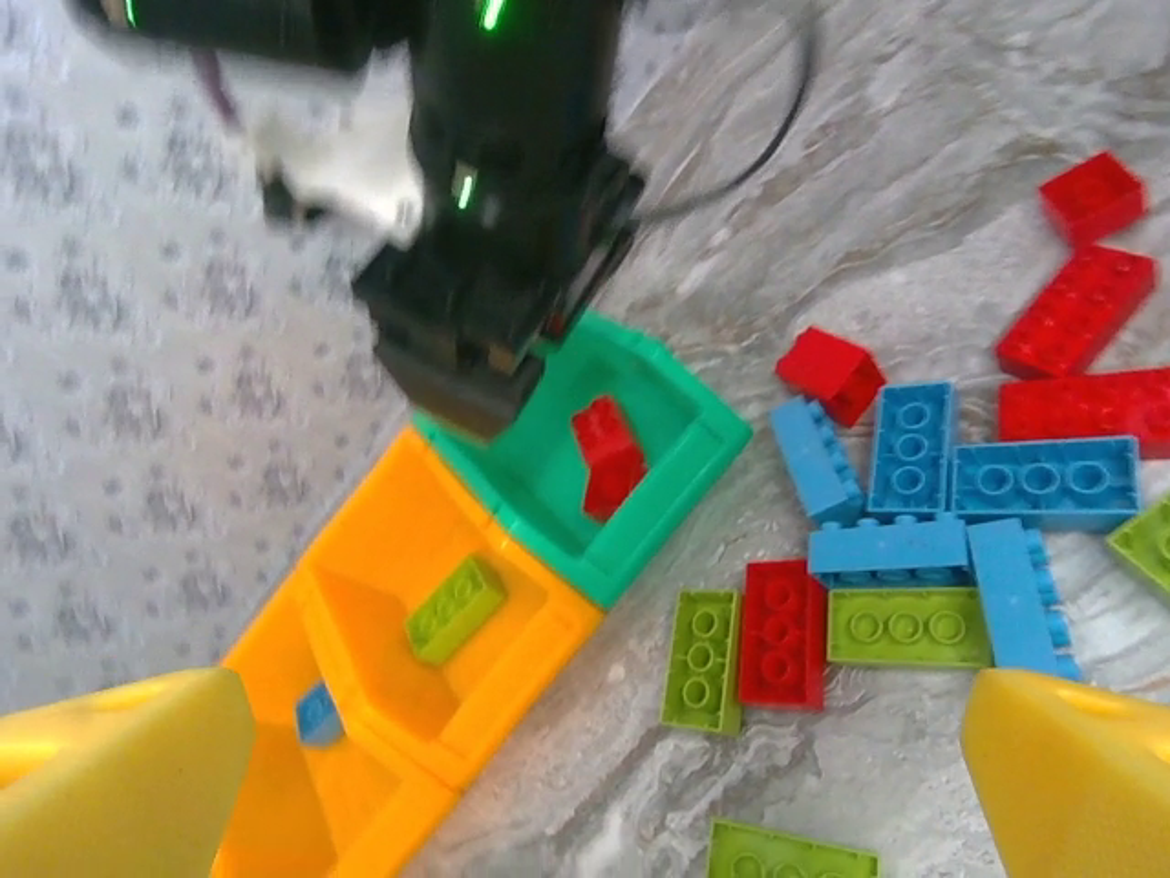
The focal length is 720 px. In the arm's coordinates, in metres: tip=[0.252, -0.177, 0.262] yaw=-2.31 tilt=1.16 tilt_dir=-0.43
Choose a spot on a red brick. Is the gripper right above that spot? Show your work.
Red brick: pixel (783, 631)
Going straight down, the gripper lands at: (995, 862)
Gap right in the image: about -0.059 m
Gap up in the image: about 0.093 m
Image right, in the arm's axes = (cos(yaw), sin(yaw)) = (cos(-2.31), sin(-2.31)) = (-0.674, -0.739)
Image up, in the arm's axes = (-sin(yaw), cos(yaw)) = (0.739, -0.674)
Move = gap right * image right + gap up * image up = -0.059 * (-0.674, -0.739) + 0.093 * (0.739, -0.674) = (0.108, -0.019) m
Target = tip + move = (0.252, -0.177) + (0.108, -0.019) = (0.360, -0.196) m
Length of the move = sqrt(0.108^2 + (-0.019)^2) = 0.110 m
Lined up (within 0.02 m)? 0.110 >= 0.02, so no
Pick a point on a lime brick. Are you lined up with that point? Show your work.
Lime brick: pixel (701, 659)
Going straight down, the gripper lands at: (995, 862)
Gap right in the image: about -0.100 m
Gap up in the image: about 0.087 m
Image right, in the arm's axes = (cos(yaw), sin(yaw)) = (cos(-2.31), sin(-2.31)) = (-0.674, -0.739)
Image up, in the arm's axes = (-sin(yaw), cos(yaw)) = (0.739, -0.674)
Move = gap right * image right + gap up * image up = -0.100 * (-0.674, -0.739) + 0.087 * (0.739, -0.674) = (0.132, 0.015) m
Target = tip + move = (0.252, -0.177) + (0.132, 0.015) = (0.384, -0.162) m
Length of the move = sqrt(0.132^2 + 0.015^2) = 0.133 m
Lined up (within 0.02 m)? 0.133 >= 0.02, so no
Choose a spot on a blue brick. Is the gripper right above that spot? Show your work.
Blue brick: pixel (319, 714)
Going straight down, the gripper lands at: (995, 862)
Gap right in the image: about -0.373 m
Gap up in the image: about 0.098 m
Image right, in the arm's axes = (cos(yaw), sin(yaw)) = (cos(-2.31), sin(-2.31)) = (-0.674, -0.739)
Image up, in the arm's axes = (-sin(yaw), cos(yaw)) = (0.739, -0.674)
Move = gap right * image right + gap up * image up = -0.373 * (-0.674, -0.739) + 0.098 * (0.739, -0.674) = (0.324, 0.210) m
Target = tip + move = (0.252, -0.177) + (0.324, 0.210) = (0.576, 0.033) m
Length of the move = sqrt(0.324^2 + 0.210^2) = 0.386 m
Lined up (within 0.02 m)? 0.386 >= 0.02, so no
